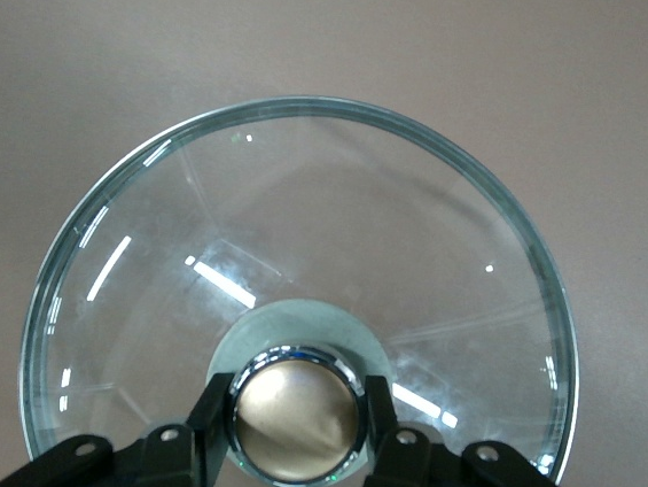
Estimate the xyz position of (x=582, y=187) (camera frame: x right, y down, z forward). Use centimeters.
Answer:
(17.0, -3.7, 29.0)

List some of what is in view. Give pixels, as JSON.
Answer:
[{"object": "lid", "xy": [301, 207]}]

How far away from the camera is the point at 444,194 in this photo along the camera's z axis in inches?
11.15

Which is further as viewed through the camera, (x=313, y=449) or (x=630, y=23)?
(x=630, y=23)

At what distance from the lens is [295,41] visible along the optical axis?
0.295 m

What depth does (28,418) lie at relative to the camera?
0.636 ft

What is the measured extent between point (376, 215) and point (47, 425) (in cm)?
21.0

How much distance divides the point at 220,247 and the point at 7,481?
192 millimetres

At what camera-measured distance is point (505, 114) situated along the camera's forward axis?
0.952ft

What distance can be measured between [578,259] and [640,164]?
72 mm

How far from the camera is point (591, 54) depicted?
28.5 centimetres

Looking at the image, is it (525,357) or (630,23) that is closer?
(525,357)

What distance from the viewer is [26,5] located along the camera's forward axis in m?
0.305

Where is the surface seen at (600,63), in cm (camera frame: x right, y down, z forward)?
(17.9, -11.6, 28.5)

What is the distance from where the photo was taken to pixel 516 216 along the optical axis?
0.198 metres

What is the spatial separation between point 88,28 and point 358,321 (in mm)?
281

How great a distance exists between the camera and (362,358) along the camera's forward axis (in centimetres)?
16.8

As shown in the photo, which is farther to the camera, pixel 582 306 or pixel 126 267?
pixel 582 306
